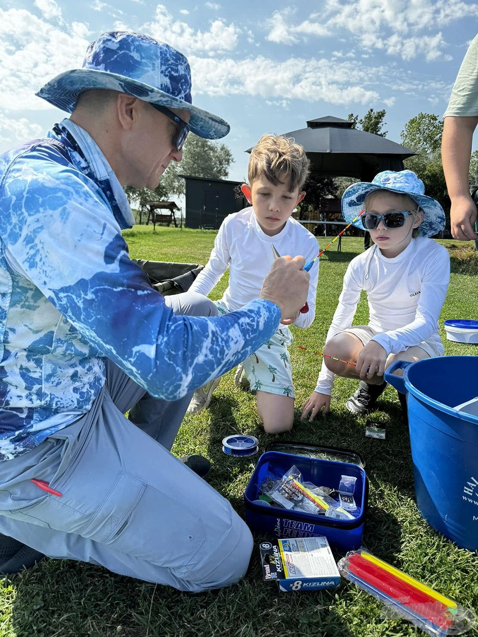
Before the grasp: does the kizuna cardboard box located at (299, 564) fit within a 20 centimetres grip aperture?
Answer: yes
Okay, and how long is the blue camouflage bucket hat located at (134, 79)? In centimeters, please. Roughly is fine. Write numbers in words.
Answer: twenty-nine centimetres
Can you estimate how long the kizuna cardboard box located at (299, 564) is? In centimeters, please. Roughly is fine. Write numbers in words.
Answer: fourteen centimetres
